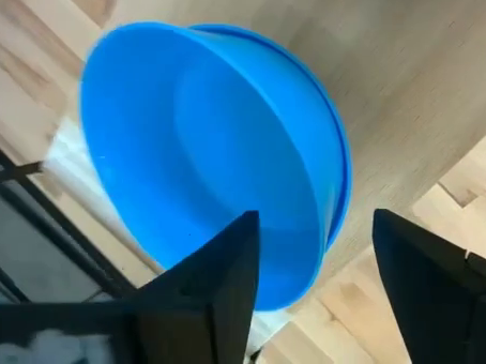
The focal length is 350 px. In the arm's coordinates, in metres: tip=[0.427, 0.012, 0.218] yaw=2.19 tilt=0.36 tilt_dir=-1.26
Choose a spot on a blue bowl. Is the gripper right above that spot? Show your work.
Blue bowl: pixel (218, 143)
Going straight down, the gripper lands at: (349, 192)
Error right in the picture ≈ -0.070 m
Error up in the picture ≈ 0.014 m
Picture right, in the arm's axes = (cos(yaw), sin(yaw)) = (cos(2.19), sin(2.19)) = (-0.580, 0.814)
Picture up, in the arm's axes = (-sin(yaw), cos(yaw)) = (-0.814, -0.580)
Move = error right * picture right + error up * picture up = -0.070 * (-0.580, 0.814) + 0.014 * (-0.814, -0.580) = (0.029, -0.065) m
Goal = tip + move = (0.427, 0.012) + (0.029, -0.065) = (0.456, -0.053) m
Distance to move = sqrt(0.029^2 + (-0.065)^2) = 0.071 m
Lined up (within 0.02 m)? 0.071 >= 0.02, so no
